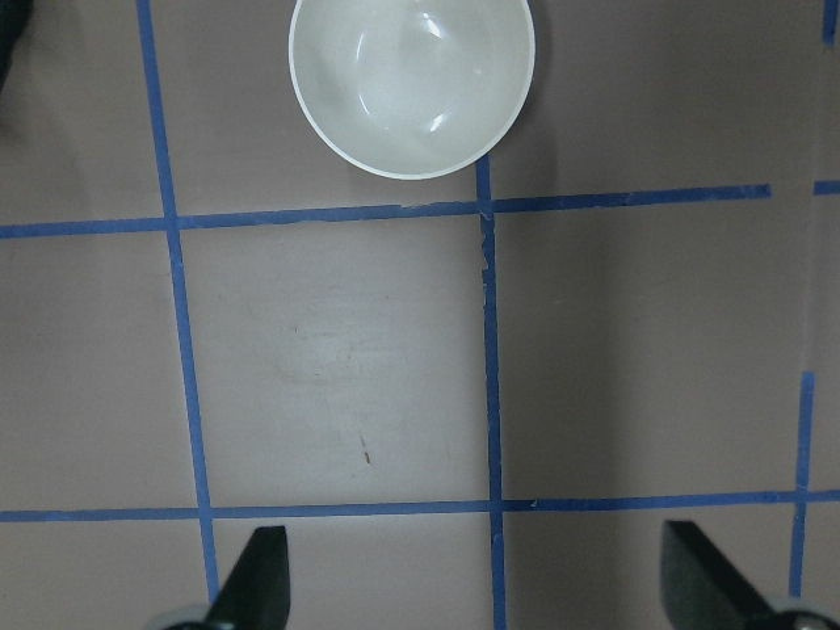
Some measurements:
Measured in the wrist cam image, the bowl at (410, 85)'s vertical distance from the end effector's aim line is 0.19 m up.
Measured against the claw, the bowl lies left.
